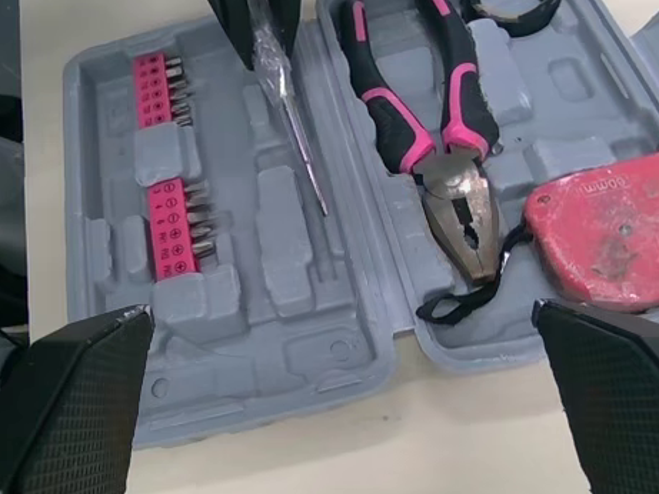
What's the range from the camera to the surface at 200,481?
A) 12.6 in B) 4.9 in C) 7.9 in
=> C) 7.9 in
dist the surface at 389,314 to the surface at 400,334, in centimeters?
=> 1.0 cm.
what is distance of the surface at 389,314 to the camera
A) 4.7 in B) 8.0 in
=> B) 8.0 in
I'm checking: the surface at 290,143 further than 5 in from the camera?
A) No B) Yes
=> B) Yes
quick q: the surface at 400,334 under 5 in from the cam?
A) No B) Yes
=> A) No
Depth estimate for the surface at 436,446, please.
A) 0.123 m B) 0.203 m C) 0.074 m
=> B) 0.203 m
